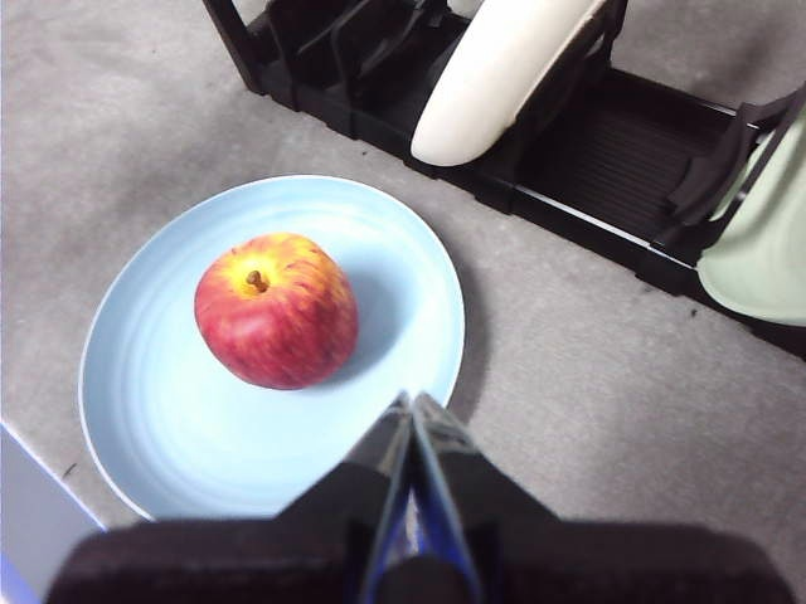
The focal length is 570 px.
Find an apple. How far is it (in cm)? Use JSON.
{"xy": [276, 308], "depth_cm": 24.3}
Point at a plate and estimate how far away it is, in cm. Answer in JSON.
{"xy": [165, 415], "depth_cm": 29.6}
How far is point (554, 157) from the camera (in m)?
0.34
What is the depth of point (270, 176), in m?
0.37
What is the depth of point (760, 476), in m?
0.25
